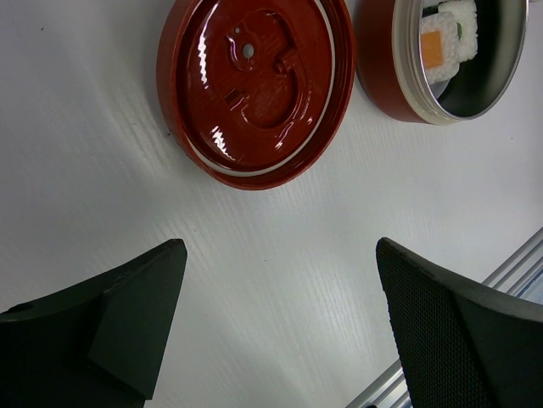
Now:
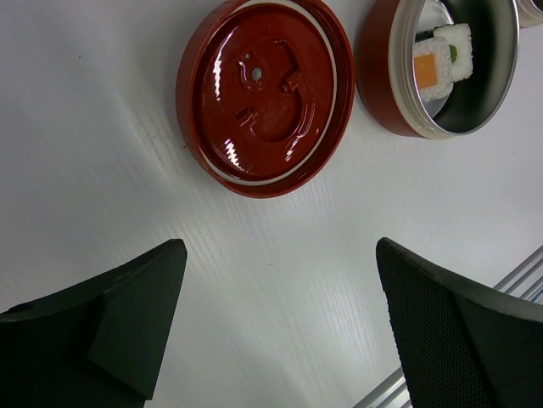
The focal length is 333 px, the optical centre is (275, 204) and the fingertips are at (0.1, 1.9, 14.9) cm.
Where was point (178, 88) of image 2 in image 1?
[159, 67]
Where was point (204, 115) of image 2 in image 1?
[190, 98]
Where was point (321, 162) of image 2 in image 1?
[319, 150]
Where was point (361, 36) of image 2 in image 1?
[362, 11]
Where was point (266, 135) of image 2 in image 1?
[259, 120]
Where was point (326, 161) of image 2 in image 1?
[324, 148]
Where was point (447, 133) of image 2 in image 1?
[452, 117]
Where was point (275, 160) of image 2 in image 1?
[269, 148]
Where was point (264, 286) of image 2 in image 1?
[258, 283]
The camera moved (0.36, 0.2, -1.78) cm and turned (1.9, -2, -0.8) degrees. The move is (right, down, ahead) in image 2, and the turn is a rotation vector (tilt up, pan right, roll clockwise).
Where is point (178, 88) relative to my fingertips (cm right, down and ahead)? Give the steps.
Match in image 1: (159, 67)
Lens distortion: small
With the camera's turn undone = (159, 67) rotated by (-1.9, 2, 0.8) degrees = (175, 80)
Shift in y = 80 - 88 = -8 px, too small to triangulate
Estimated depth: about 16.6 cm
Right of the camera = (x - centre x) * depth / focal length = (178 - 275) * 16.6 / 333 = -4.8 cm
Down from the camera = (y - centre y) * depth / focal length = (88 - 204) * 16.6 / 333 = -5.8 cm
Offset = (right, down, depth) - fingertips = (-4.8, -5.8, 16.6) - (0.1, 1.9, 14.9) = (-4.9, -7.7, 1.7) cm
Would the fingertips close on that exact spot? no
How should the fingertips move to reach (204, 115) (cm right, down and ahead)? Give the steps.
Match in image 1: (190, 98)
Lens distortion: small
With the camera's turn undone = (190, 98) rotated by (-1.9, 2, 0.8) degrees = (204, 110)
Shift in y = 110 - 115 = -5 px, too small to triangulate
Estimated depth: about 17.5 cm
Right of the camera = (x - centre x) * depth / focal length = (204 - 275) * 17.5 / 333 = -3.7 cm
Down from the camera = (y - centre y) * depth / focal length = (115 - 204) * 17.5 / 333 = -4.7 cm
Offset = (right, down, depth) - fingertips = (-3.7, -4.7, 17.5) - (0.1, 1.9, 14.9) = (-3.8, -6.6, 2.6) cm
Would the fingertips close on that exact spot? no
